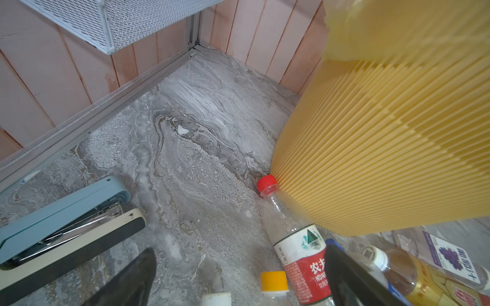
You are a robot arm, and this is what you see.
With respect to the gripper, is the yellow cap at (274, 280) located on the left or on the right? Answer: Right
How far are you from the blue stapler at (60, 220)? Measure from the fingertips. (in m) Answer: Approx. 0.195 m
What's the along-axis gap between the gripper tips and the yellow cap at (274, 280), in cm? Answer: Approx. 5.2 cm
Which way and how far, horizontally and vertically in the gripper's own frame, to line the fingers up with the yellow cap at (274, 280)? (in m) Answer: 0.040 m to the right / 0.113 m down
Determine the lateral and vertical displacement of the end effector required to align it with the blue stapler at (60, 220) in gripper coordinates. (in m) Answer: 0.177 m to the left / 0.041 m down
